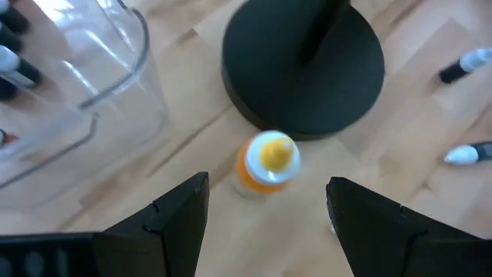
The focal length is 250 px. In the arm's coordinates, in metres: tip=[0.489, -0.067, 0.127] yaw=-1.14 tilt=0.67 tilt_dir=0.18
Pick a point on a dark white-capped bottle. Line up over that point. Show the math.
Dark white-capped bottle: at (19, 72)
Spot straight below the gripper: (259, 189)
Gap right in the picture ≈ -0.174 m
Gap up in the picture ≈ 0.094 m
Picture right, in the arm's axes = (cos(yaw), sin(yaw)) = (cos(-1.14), sin(-1.14)) = (0.418, -0.909)
Picture up, in the arm's axes = (-sin(yaw), cos(yaw)) = (0.909, 0.418)
Move = gap right × picture right + gap up × picture up = -0.174 × (0.418, -0.909) + 0.094 × (0.909, 0.418) = (0.013, 0.197) m
Target = tip + move = (0.489, -0.067) + (0.013, 0.197) = (0.502, 0.130) m
Distance to move = √(0.013² + 0.197²) = 0.197 m
Already lined up (within 0.02 m)? 0.197 ≥ 0.02, so no
